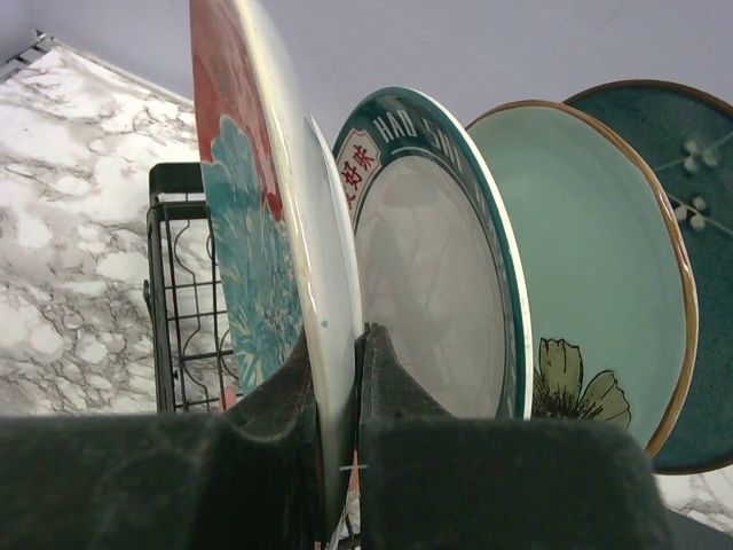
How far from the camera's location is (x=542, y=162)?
8.20 inches

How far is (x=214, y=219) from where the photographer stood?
0.26 metres

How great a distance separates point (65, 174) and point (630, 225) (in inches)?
22.90

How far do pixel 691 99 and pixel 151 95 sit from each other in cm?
63.2

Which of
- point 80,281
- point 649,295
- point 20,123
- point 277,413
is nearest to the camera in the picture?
point 277,413

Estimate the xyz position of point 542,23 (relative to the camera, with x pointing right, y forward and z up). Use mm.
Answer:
(164, 423, 243)

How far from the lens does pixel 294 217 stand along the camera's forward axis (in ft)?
0.27

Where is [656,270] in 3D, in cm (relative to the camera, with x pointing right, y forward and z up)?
(10.6, 16.4, 0.3)

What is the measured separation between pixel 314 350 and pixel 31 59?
73.0cm

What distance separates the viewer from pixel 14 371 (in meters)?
0.41

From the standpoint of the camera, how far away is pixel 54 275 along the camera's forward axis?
1.512ft

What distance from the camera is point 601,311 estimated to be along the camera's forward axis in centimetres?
19.5

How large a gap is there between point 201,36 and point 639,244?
0.627 feet

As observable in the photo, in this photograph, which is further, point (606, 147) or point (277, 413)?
point (606, 147)

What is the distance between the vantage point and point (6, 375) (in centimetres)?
40.6

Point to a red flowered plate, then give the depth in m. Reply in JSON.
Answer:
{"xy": [229, 172], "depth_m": 0.230}

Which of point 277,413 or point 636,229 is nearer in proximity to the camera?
point 277,413

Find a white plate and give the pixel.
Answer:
(332, 252)

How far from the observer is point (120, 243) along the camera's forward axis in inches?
19.65
